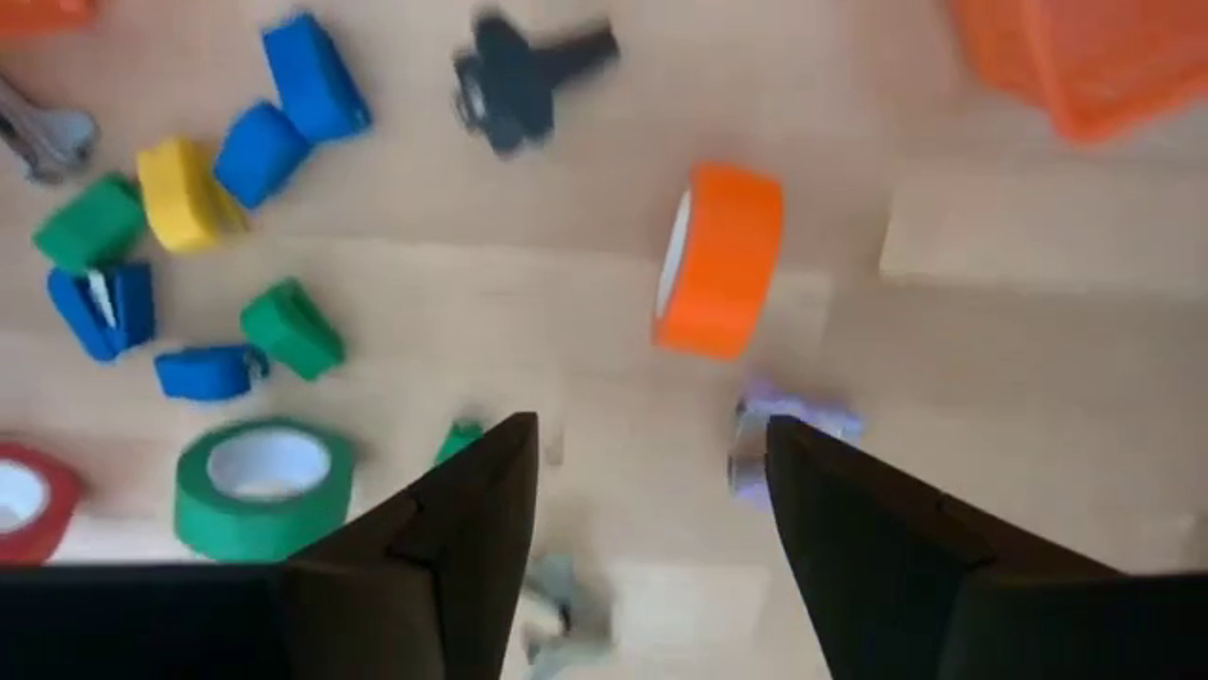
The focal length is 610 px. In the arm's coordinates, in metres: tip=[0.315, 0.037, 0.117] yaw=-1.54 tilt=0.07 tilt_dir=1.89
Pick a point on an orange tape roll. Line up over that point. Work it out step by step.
Orange tape roll: pixel (720, 265)
Going straight down, the gripper lands at: (653, 261)
Gap right in the image ≈ 0.017 m
Gap up in the image ≈ 0.014 m
Image right, in the arm's axes = (cos(yaw), sin(yaw)) = (cos(-1.54), sin(-1.54)) = (0.031, -1.000)
Image up, in the arm's axes = (-sin(yaw), cos(yaw)) = (1.000, 0.031)
Move = gap right * image right + gap up * image up = 0.017 * (0.031, -1.000) + 0.014 * (1.000, 0.031) = (0.015, -0.017) m
Goal = tip + move = (0.315, 0.037) + (0.015, -0.017) = (0.330, 0.020) m
Distance to move = sqrt(0.015^2 + (-0.017)^2) = 0.023 m
Already lined up (within 0.02 m)? 0.023 >= 0.02, so no
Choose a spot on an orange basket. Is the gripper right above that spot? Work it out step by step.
Orange basket: pixel (1101, 59)
Going straight down, the gripper lands at: (653, 261)
Gap right in the image ≈ 0.143 m
Gap up in the image ≈ 0.070 m
Image right, in the arm's axes = (cos(yaw), sin(yaw)) = (cos(-1.54), sin(-1.54)) = (0.031, -1.000)
Image up, in the arm's axes = (-sin(yaw), cos(yaw)) = (1.000, 0.031)
Move = gap right * image right + gap up * image up = 0.143 * (0.031, -1.000) + 0.070 * (1.000, 0.031) = (0.074, -0.141) m
Goal = tip + move = (0.315, 0.037) + (0.074, -0.141) = (0.389, -0.104) m
Distance to move = sqrt(0.074^2 + (-0.141)^2) = 0.159 m
Lined up (within 0.02 m)? 0.159 >= 0.02, so no
